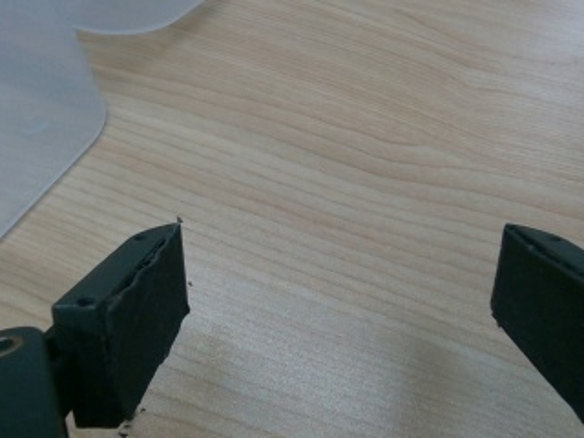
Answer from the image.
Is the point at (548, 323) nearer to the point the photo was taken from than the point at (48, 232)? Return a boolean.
true
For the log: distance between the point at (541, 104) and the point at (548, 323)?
~14.5 cm
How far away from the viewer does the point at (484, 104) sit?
17.9 cm or so.
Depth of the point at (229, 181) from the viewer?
15.2 cm from the camera.
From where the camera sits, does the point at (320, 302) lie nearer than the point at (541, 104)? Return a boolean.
true
